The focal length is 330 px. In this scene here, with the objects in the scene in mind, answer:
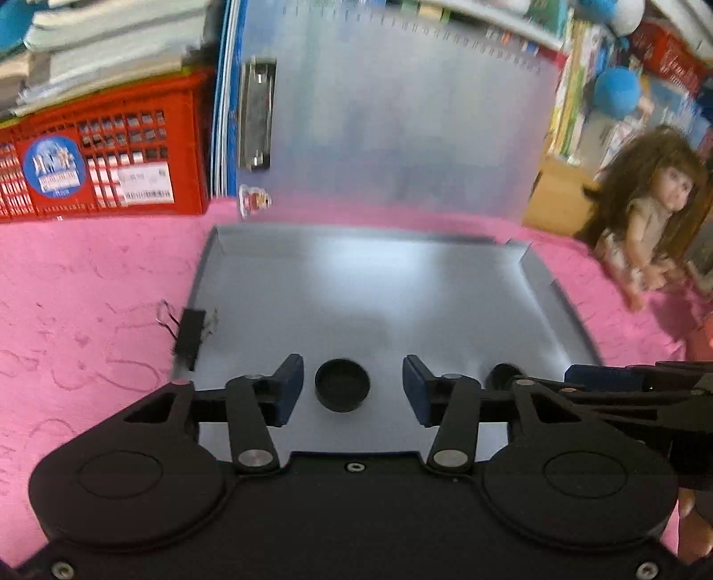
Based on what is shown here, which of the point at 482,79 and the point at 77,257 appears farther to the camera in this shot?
the point at 482,79

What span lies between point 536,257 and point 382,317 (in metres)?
0.178

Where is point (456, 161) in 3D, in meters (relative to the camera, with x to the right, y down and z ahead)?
(0.108, -0.127, 0.326)

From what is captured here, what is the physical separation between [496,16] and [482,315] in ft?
0.998

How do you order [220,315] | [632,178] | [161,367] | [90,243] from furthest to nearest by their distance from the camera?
1. [632,178]
2. [90,243]
3. [220,315]
4. [161,367]

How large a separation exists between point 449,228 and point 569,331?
16.4cm

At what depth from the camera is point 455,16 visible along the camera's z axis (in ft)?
0.808

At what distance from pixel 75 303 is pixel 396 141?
1.085 feet

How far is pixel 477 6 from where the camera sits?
0.761 feet

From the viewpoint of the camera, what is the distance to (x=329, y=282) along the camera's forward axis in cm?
26.0

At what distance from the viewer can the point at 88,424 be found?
146mm

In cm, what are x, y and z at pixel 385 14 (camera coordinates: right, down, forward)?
(2.6, -23.1, 21.9)

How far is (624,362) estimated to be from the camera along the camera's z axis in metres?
0.259

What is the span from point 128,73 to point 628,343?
55.9cm

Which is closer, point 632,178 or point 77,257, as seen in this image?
point 77,257

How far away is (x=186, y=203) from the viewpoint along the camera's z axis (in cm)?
29.9

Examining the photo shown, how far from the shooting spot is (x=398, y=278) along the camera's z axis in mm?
275

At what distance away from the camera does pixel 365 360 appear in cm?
21.9

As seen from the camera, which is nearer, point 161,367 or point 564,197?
point 161,367

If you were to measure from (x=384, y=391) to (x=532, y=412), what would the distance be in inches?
5.56

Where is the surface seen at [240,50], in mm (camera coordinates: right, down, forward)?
(-95, -192, 216)

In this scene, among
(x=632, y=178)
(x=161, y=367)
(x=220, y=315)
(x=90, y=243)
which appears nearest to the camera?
(x=161, y=367)

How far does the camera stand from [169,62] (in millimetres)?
186
